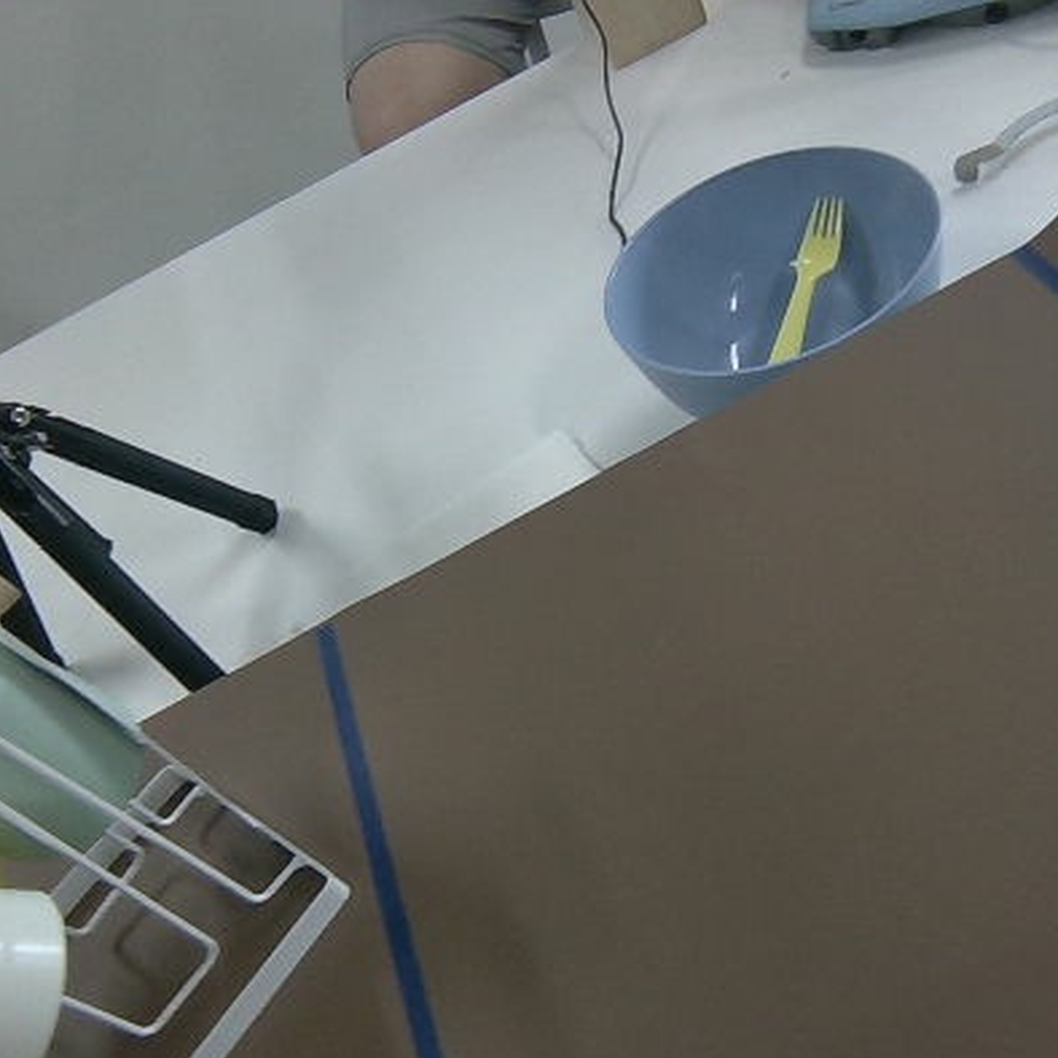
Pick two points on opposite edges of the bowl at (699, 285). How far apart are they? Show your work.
Actual size: about 19.2 cm
Opposite edges: (623, 347), (921, 177)
Size in the image = sqrt((921 - 623)^2 + (347 - 177)^2) = 343 px
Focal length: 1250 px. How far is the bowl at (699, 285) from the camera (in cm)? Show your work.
Depth = focal length * actual size / size in the image = 1250 * 19.2 / 343 = 70.0 cm
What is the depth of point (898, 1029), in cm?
41.4
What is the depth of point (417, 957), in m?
0.491
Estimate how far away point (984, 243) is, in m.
0.791
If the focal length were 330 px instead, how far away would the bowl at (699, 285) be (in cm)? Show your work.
Depth = focal length * actual size / size in the image = 330 * 19.2 / 343 = 18.5 cm
